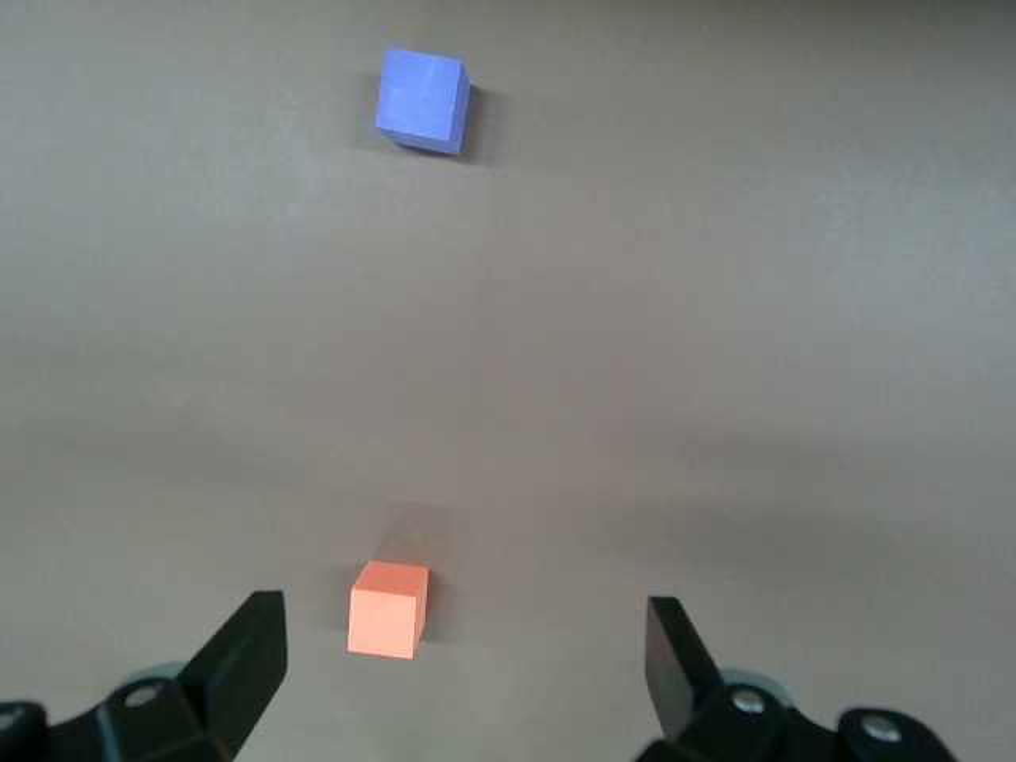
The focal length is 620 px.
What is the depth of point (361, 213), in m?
0.547
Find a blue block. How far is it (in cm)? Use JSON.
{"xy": [424, 88], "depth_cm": 47.1}
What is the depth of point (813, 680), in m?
0.614
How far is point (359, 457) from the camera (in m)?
0.591
